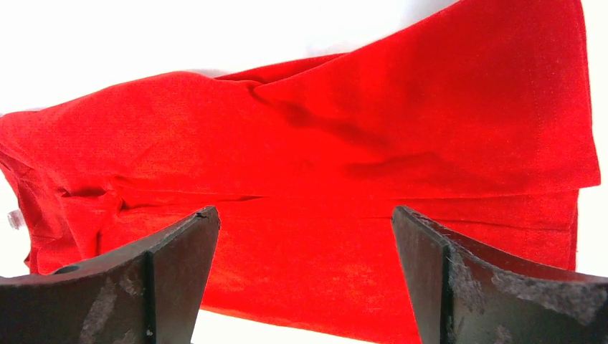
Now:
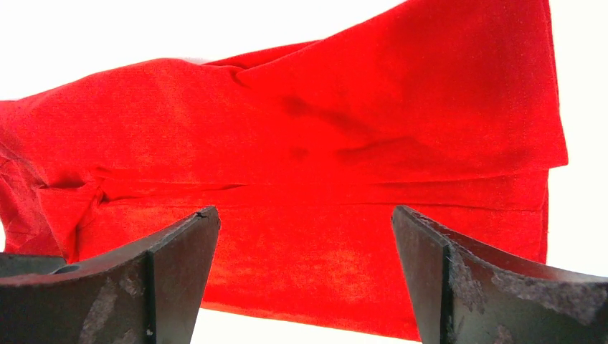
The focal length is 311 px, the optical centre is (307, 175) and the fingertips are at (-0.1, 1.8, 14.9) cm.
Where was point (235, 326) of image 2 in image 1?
[254, 333]
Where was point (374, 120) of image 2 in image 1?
[393, 137]
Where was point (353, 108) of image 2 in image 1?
[371, 124]
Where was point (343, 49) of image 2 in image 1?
[364, 64]
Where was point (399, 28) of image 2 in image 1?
[422, 45]
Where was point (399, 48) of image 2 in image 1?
[421, 65]
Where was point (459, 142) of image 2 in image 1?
[483, 160]
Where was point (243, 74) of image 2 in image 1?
[261, 89]
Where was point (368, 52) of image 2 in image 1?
[389, 67]
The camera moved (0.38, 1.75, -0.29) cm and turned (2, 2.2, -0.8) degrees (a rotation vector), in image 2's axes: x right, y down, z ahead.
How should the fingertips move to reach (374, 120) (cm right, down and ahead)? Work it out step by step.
In image 1: (393, 137)
Lens distortion: small
Corrected for the turn = (393, 137) rotated by (-2, -2.2, 0.8) degrees = (380, 149)
Parallax in y = 149 − 120 = 29 px
Pixels from centre = 149 − 175 = -26 px
Depth = (focal length × move down − pixels from centre × move ahead) / parallax = (311 × 1.75 − (-26) × (-0.29)) / 29 = (544.25 − 7.54) / 29 = 536.71 / 29 = 18.5 cm
Right of the camera = (x − centre x) × depth / focal length = (374 − 307) × 18.5 / 311 = 4.0 cm
Down from the camera = (y − centre y) × depth / focal length = (120 − 175) × 18.5 / 311 = -3.3 cm
Offset = (right, down, depth) − fingertips = (4.0, -3.3, 18.5) − (-0.1, 1.8, 14.9) = (4.1, -5.1, 3.6) cm
Would closing now pinch that exact spot? no
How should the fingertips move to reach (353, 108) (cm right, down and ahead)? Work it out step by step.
In image 1: (371, 124)
Lens distortion: small
Corrected for the turn = (371, 124) rotated by (-2, -2.2, 0.8) degrees = (359, 136)
Parallax in y = 136 − 108 = 28 px
Pixels from centre = 136 − 175 = -39 px
Depth = (focal length × move down − pixels from centre × move ahead) / parallax = (311 × 1.75 − (-39) × (-0.29)) / 28 = (544.25 − 11.31) / 28 = 532.94 / 28 = 19.0 cm
Right of the camera = (x − centre x) × depth / focal length = (353 − 307) × 19.0 / 311 = 2.8 cm
Down from the camera = (y − centre y) × depth / focal length = (108 − 175) × 19.0 / 311 = -4.1 cm
Offset = (right, down, depth) − fingertips = (2.8, -4.1, 19.0) − (-0.1, 1.8, 14.9) = (2.9, -5.9, 4.1) cm
Would closing now pinch that exact spot? no
